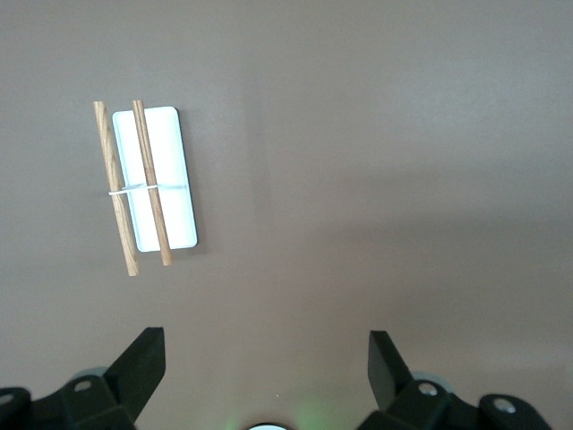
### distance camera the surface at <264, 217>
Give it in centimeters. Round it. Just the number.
62

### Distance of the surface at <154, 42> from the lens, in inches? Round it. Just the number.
22

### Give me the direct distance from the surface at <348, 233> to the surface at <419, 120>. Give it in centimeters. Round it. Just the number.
23

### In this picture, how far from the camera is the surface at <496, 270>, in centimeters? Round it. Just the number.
65

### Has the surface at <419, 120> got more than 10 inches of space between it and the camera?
Yes

